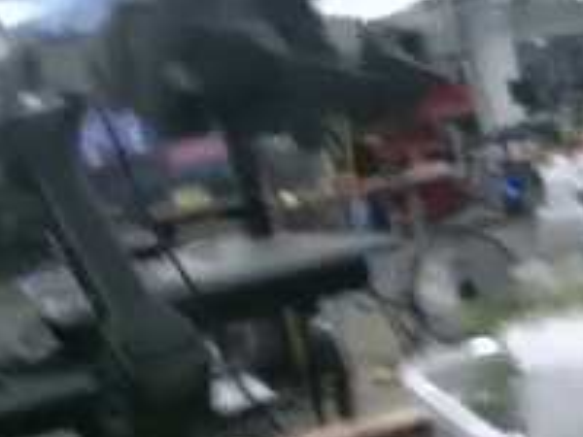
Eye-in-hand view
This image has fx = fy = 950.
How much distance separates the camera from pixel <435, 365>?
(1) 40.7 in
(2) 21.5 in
(2)
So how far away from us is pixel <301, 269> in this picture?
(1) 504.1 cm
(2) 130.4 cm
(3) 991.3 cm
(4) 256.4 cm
(2)
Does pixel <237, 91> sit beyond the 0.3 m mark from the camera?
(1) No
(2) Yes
(2)
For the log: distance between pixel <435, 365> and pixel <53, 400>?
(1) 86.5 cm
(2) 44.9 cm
(2)
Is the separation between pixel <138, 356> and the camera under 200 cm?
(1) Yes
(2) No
(1)
